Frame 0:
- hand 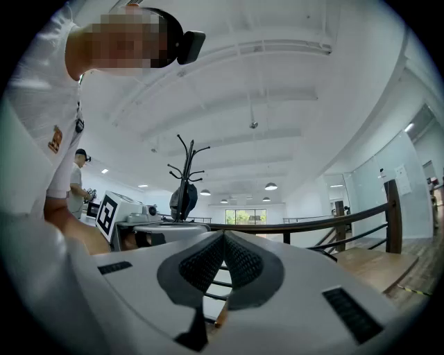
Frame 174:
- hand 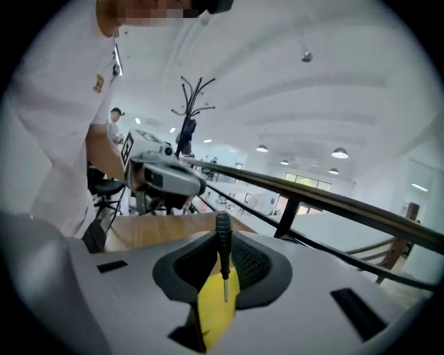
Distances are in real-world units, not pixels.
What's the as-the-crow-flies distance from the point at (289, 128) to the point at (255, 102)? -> About 7.2 ft
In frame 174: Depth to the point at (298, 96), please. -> About 8.3 ft
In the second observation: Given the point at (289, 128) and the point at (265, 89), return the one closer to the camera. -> The point at (265, 89)
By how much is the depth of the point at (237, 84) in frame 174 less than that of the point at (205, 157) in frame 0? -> 7.1 ft
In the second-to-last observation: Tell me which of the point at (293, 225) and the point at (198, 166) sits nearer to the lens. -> The point at (293, 225)
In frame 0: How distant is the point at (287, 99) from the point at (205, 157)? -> About 13.6 ft
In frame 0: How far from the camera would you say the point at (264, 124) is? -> About 10.9 ft
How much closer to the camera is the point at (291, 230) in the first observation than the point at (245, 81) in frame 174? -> 6.5 ft
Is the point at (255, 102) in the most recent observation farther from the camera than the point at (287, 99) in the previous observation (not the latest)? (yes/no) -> Yes
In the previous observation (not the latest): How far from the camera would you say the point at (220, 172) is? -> About 20.5 ft
